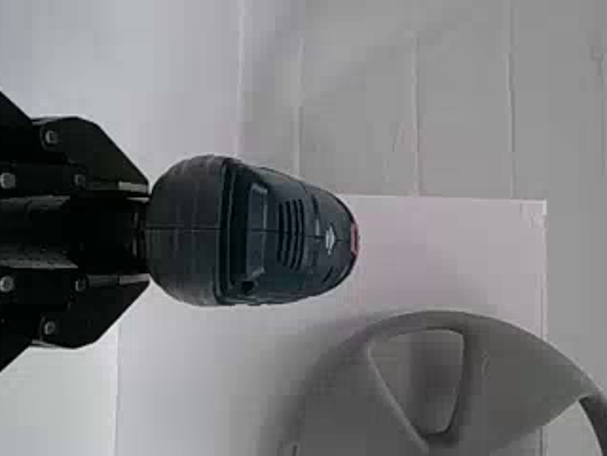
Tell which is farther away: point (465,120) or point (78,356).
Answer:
point (465,120)
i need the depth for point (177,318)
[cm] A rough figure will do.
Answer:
39 centimetres
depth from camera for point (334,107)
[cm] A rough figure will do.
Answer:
99 centimetres
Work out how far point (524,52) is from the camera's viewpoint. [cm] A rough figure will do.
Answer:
100 centimetres
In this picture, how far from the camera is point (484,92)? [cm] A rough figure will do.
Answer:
100 centimetres
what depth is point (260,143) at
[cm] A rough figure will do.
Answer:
98 centimetres
